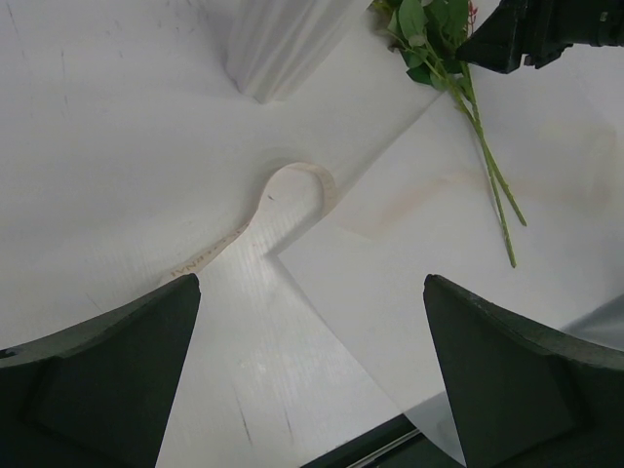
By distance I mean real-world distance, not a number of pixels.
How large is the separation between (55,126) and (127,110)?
5.8 centimetres

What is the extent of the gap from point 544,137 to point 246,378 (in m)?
0.511

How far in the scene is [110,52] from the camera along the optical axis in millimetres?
331

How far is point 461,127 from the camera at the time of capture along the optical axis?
482 millimetres

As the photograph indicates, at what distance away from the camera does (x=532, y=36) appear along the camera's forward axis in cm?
37.6

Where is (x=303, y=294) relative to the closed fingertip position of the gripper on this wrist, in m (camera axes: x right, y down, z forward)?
(-0.009, 0.039, 0.242)

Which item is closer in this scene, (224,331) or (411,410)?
(224,331)

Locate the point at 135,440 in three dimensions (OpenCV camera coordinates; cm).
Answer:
(-4.6, 5.2, 9.8)

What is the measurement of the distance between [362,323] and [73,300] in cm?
27.5

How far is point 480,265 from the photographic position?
485mm

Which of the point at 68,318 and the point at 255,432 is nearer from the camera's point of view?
the point at 68,318

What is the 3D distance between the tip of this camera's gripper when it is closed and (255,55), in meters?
0.240

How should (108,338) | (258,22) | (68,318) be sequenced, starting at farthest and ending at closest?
(68,318), (258,22), (108,338)

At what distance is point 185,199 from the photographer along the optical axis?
13.81 inches

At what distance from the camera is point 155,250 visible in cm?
33.9

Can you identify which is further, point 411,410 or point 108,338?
point 411,410

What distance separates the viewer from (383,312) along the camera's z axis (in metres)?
0.428

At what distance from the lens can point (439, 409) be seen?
453 mm

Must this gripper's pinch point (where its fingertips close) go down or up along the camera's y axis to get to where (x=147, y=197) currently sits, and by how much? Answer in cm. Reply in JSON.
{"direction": "up", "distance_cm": 5.5}

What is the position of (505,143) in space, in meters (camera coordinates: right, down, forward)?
(0.257, -0.130, 0.510)

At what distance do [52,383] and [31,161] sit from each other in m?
0.314

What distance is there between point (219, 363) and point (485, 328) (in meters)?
0.307

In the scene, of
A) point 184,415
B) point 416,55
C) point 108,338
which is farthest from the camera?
point 416,55

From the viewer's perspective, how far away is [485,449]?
0.096m

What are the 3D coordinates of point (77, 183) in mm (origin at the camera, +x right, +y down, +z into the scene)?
(-199, -47, 318)

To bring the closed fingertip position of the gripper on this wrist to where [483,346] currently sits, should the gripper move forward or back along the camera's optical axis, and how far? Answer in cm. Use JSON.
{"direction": "back", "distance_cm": 5.2}

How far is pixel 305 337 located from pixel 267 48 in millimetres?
268
